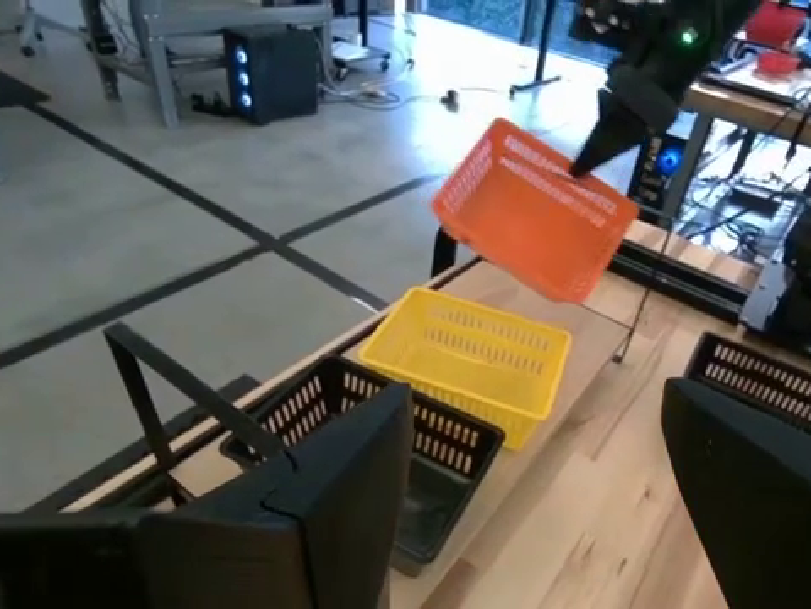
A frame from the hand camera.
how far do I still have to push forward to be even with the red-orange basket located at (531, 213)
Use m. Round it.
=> 0.40
